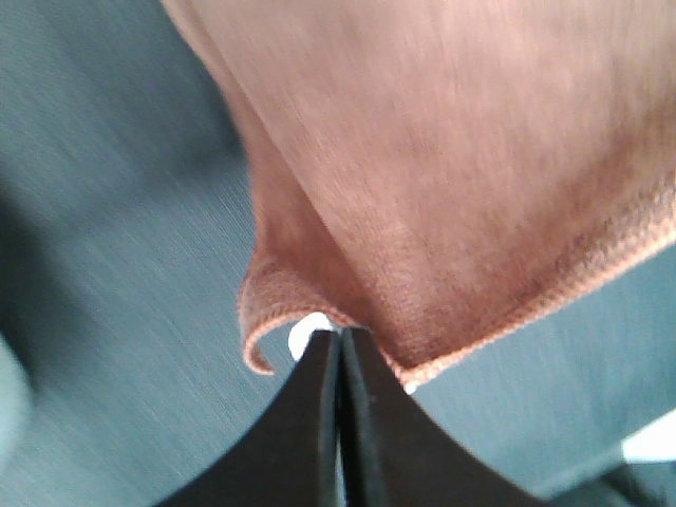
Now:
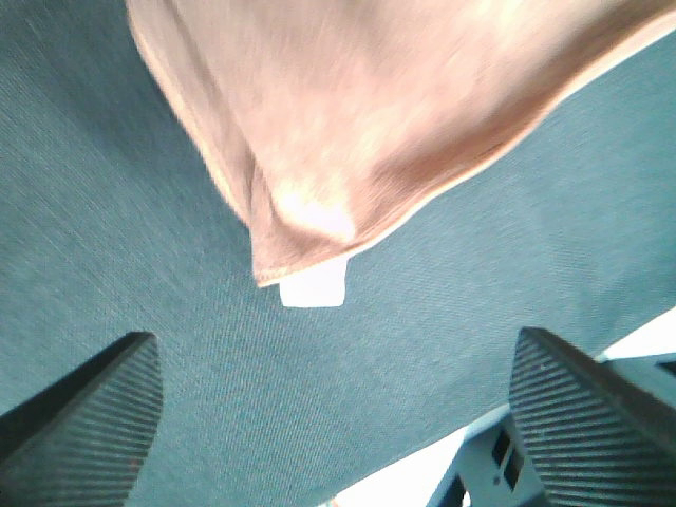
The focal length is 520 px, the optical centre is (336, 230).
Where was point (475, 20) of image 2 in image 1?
[519, 120]
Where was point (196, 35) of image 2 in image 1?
[271, 130]
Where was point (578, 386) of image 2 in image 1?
on the gripper
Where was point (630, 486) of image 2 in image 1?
on the gripper
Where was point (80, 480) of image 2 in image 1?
on the gripper
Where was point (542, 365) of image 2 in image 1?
on the gripper
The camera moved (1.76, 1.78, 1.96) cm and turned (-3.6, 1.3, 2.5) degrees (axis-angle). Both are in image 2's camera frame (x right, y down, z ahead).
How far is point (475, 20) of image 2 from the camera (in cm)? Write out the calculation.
In image 1: (519, 120)
Lens distortion: small
With the camera's turn undone = (519, 120) rotated by (3.6, -1.3, -2.5) degrees = (503, 79)
Parallax in y = 79 - 20 = 59 px
Pixels from centre = 79 - 230 = -151 px
Depth = (focal length · move down - pixels from centre · move ahead) / parallax = (520 · 1.78 - (-151) · 1.96) / 59 = (925.6 - (-295.96)) / 59 = 1221.56 / 59 = 20.7 cm
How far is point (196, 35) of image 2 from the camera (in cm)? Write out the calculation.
In image 1: (271, 130)
Lens distortion: small
With the camera's turn undone = (271, 130) rotated by (3.6, -1.3, -2.5) degrees = (253, 99)
Parallax in y = 99 - 35 = 64 px
Pixels from centre = 99 - 230 = -131 px
Depth = (focal length · move down - pixels from centre · move ahead) / parallax = (520 · 1.78 - (-131) · 1.96) / 64 = (925.6 - (-256.76)) / 64 = 1182.36 / 64 = 18.5 cm
